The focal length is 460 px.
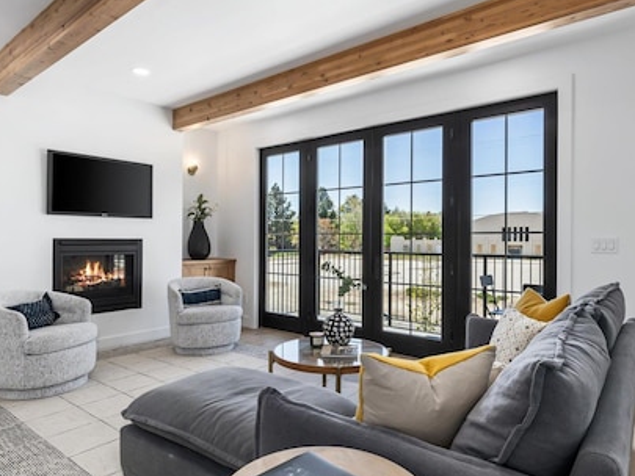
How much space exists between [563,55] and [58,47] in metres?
3.63

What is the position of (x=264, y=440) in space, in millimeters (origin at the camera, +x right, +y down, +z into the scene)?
(-168, 642, 1432)

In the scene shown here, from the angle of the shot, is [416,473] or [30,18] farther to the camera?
[30,18]

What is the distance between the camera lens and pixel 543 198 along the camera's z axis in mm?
3693

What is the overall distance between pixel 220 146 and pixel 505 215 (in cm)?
397

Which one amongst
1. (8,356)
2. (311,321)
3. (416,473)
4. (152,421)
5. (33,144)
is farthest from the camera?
(311,321)

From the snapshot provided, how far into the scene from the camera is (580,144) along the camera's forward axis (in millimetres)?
3430

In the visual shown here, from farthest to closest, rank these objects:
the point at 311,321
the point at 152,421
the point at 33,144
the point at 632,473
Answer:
the point at 311,321 → the point at 33,144 → the point at 632,473 → the point at 152,421

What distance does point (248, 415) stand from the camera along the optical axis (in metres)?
1.76

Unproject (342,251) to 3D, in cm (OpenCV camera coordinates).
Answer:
(28, 15, 509)

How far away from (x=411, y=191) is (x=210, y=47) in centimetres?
223

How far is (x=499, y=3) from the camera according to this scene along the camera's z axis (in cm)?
286

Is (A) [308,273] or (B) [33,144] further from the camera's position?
(A) [308,273]

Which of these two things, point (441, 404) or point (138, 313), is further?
point (138, 313)

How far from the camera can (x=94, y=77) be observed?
4323mm

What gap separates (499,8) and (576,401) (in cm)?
262

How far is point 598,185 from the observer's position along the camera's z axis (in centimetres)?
335

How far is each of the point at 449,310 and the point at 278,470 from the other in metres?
3.38

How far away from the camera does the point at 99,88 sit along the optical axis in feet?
15.2

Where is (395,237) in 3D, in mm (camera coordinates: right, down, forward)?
(790, -6, 4606)

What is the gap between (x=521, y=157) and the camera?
3.82 metres

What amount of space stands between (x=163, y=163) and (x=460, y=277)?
3.53m

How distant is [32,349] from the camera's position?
10.4 ft
